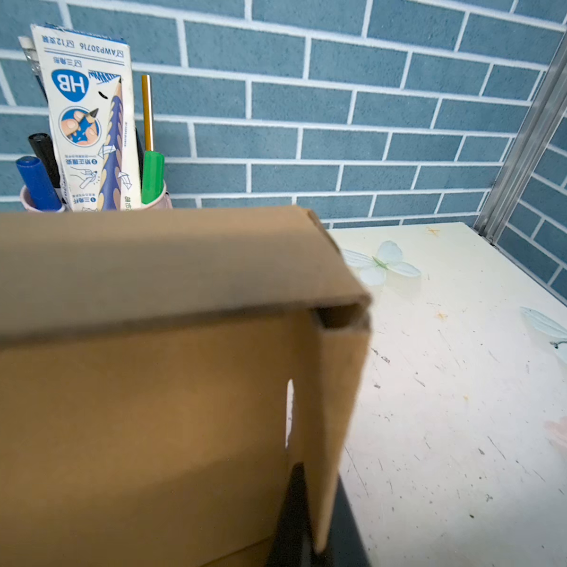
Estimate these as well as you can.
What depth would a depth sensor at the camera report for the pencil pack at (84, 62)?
20.0 cm.
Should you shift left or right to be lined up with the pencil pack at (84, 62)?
Left.
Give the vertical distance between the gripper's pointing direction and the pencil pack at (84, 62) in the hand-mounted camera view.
Up by 12.0 cm.
